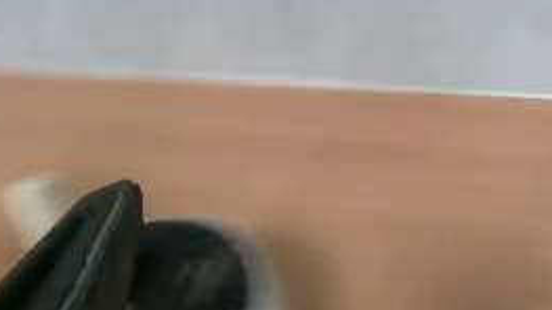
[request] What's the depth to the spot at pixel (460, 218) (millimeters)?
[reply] 688 mm
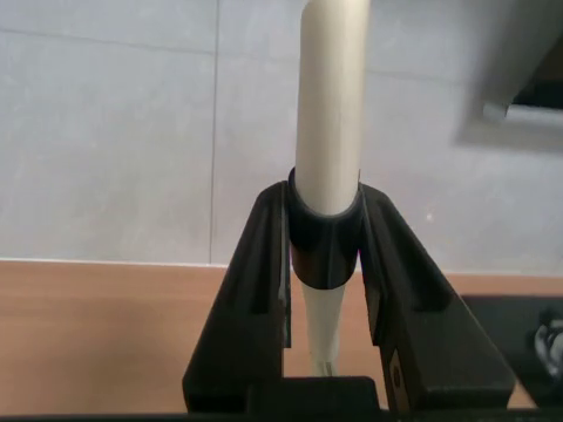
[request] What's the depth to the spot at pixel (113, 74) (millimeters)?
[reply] 583 mm
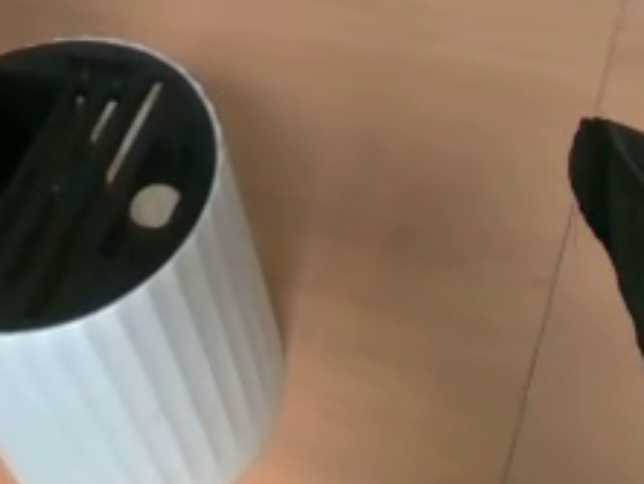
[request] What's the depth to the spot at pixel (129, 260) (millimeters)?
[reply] 350 mm
